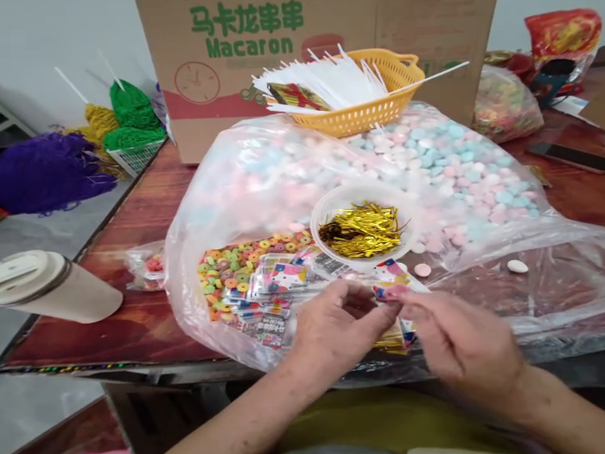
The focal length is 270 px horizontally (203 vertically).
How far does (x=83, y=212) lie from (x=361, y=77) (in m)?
1.81

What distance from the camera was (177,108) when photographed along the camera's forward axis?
65.6 centimetres

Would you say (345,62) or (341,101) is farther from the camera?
(345,62)

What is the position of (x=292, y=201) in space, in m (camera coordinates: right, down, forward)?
(-0.016, -0.057, 0.461)

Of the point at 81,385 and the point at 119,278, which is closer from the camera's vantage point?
the point at 119,278

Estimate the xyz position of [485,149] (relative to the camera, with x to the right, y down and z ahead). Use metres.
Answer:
(0.344, -0.191, 0.500)

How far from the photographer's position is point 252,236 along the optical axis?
452mm

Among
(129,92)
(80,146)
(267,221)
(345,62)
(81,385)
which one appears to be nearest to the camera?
(267,221)

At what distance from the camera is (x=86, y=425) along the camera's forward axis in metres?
0.71

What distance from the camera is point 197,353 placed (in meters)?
0.36

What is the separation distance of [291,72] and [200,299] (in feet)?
1.62

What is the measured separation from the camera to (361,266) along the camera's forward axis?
39.8 centimetres

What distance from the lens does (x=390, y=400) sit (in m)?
0.28

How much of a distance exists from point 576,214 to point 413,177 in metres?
0.32

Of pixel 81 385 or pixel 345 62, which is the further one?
pixel 81 385

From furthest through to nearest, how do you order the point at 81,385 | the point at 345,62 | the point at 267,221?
1. the point at 81,385
2. the point at 345,62
3. the point at 267,221

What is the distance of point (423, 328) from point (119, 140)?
6.607 ft

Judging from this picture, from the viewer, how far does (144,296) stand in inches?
17.43

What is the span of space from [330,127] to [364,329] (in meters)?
0.40

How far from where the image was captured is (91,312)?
396 millimetres

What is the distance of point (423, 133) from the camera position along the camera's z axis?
0.47 m

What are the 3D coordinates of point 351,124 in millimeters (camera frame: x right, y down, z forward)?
(82, -221, 449)

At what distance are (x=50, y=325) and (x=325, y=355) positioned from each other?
47.8 centimetres
